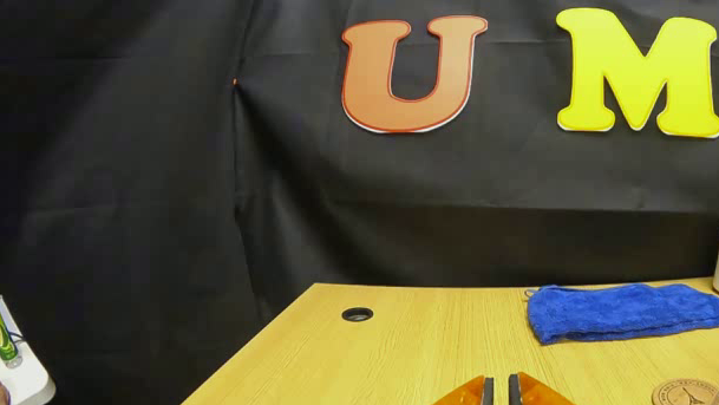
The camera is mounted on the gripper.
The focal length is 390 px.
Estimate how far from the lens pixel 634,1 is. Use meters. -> around 0.505 m
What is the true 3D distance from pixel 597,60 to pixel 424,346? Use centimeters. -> around 64.4 cm
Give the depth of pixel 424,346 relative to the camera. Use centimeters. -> around 48.8 cm
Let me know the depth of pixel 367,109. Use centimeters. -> around 74.0 cm
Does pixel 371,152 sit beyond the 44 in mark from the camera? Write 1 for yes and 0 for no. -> 0
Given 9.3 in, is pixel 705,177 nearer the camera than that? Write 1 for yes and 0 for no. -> 0
